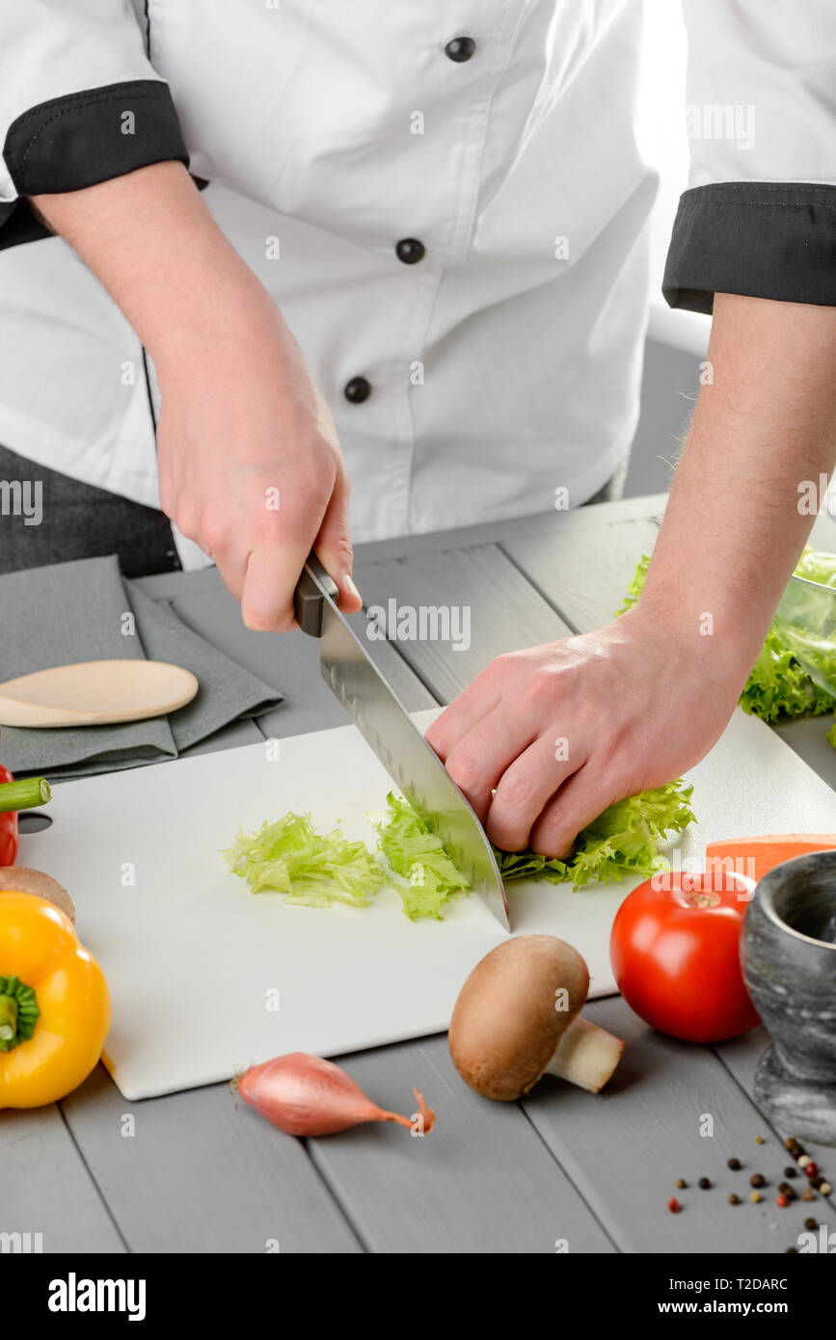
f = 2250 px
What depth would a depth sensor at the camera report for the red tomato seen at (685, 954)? 934 mm
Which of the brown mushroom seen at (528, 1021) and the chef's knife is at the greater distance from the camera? the chef's knife
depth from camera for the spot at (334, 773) 1127 mm
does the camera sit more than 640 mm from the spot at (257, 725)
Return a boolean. true
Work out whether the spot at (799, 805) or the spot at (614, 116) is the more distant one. the spot at (614, 116)
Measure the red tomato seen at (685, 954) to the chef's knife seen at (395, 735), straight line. 215 mm
